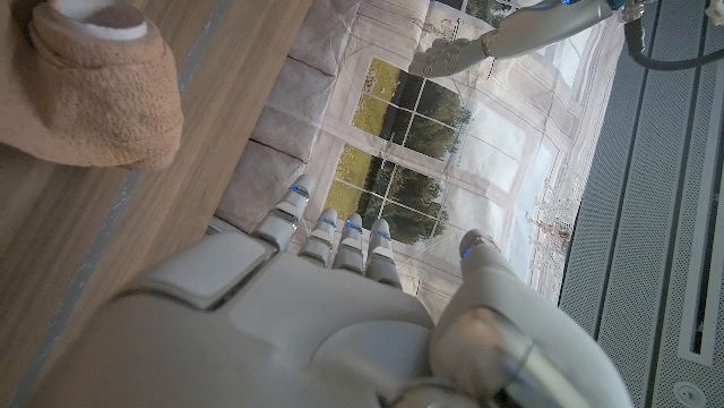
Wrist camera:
Is the roll near 96,92 less than 30 centimetres from the camera? (yes/no)
Yes

How distant is the roll near 96,92 from pixel 637,99? Round it. Spell it out.
Two hundred fourteen centimetres

Give the depth of pixel 346,101 relative to the camera. Round it. Spell it out.
Fifty-six centimetres

